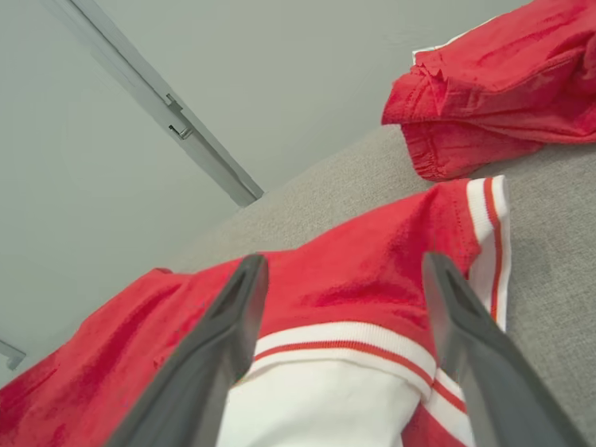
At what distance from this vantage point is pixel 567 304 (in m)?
0.15

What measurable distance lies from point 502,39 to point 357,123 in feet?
1.52

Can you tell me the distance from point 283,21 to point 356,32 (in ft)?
0.37

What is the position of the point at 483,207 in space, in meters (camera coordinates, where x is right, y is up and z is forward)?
(0.076, 0.006, 0.155)

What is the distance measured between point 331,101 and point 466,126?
0.49 m

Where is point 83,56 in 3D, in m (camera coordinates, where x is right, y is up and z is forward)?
(-0.349, 0.272, 0.670)

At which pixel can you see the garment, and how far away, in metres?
(372, 275), 0.160 metres

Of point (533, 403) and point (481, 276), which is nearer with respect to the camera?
point (533, 403)

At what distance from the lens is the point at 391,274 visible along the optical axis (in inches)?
6.31

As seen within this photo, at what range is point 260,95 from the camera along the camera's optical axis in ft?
2.24

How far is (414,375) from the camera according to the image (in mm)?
141

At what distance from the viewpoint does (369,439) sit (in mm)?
128

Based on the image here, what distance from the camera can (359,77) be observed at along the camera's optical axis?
647 mm

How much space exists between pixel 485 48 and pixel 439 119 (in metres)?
0.07

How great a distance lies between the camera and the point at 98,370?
322 mm

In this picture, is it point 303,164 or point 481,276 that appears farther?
point 303,164

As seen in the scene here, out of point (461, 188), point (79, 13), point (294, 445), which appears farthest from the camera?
point (79, 13)

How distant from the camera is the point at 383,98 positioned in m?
0.66
